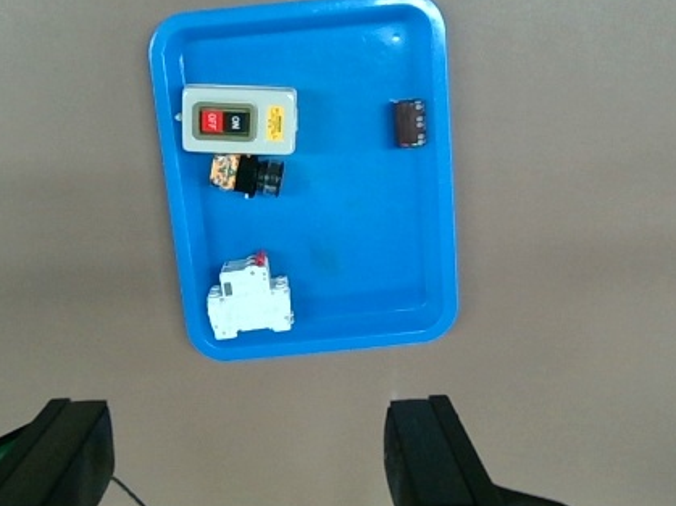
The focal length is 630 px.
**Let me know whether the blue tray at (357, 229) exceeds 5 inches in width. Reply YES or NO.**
YES.

